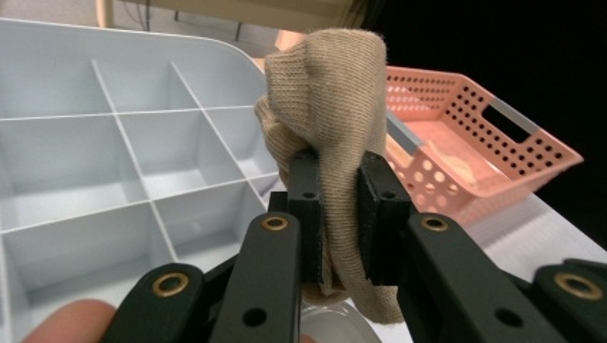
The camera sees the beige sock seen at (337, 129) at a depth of 9 cm.
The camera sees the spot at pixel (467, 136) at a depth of 52 cm.
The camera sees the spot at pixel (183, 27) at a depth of 205 cm.
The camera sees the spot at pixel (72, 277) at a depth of 18 cm.
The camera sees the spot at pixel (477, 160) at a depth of 48 cm.
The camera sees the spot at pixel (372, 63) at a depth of 10 cm.
